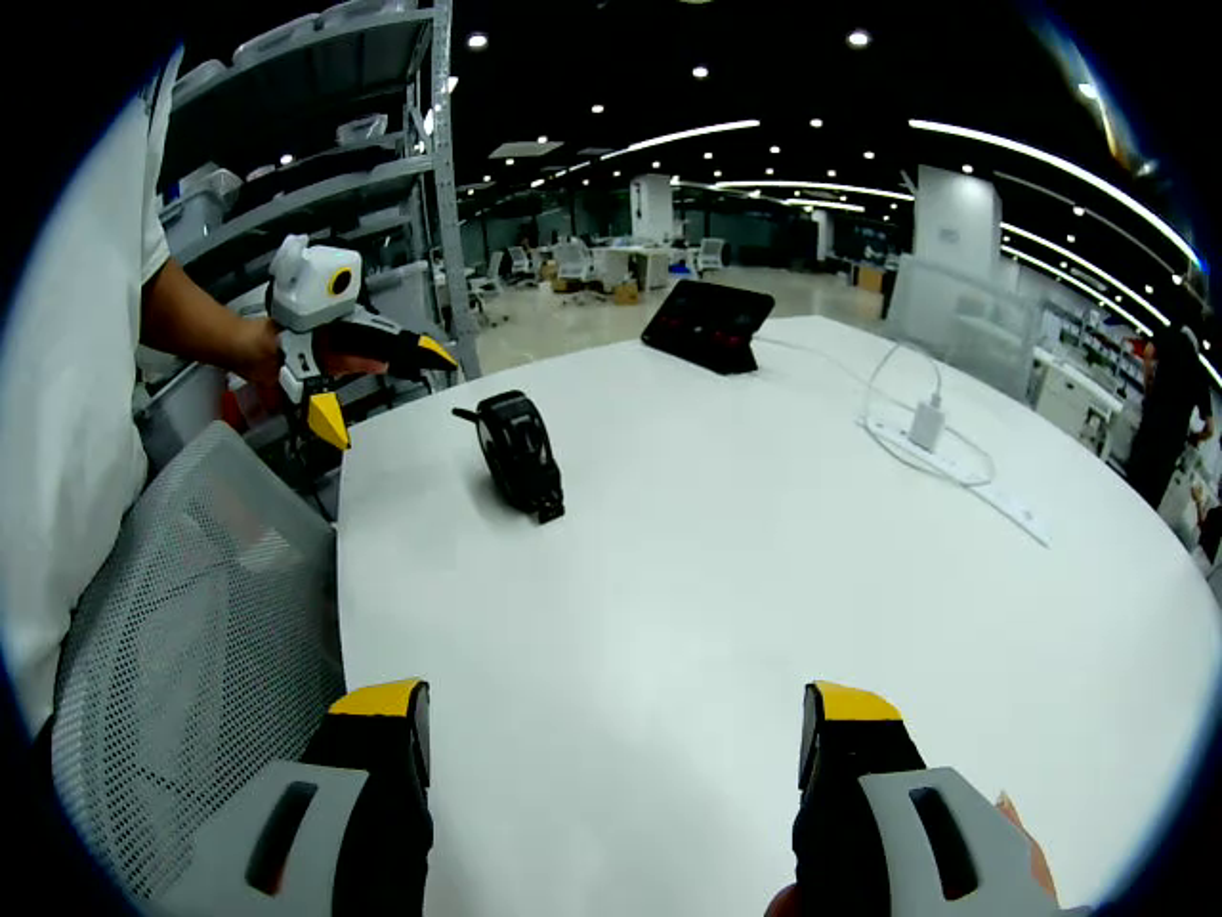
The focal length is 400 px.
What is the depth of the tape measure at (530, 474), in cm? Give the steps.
Physical size ~ 11.4 cm
Edges: (488, 398), (556, 519)
Size in pixels = sqrt((556 - 488)**2 + (519 - 398)**2) = 139 px
Distance from the camera = focal length * physical size / size in pixels = 400 * 11.4 / 139 = 32.8 cm
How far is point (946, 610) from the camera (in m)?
0.213
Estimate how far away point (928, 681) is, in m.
0.174
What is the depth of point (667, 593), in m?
0.255
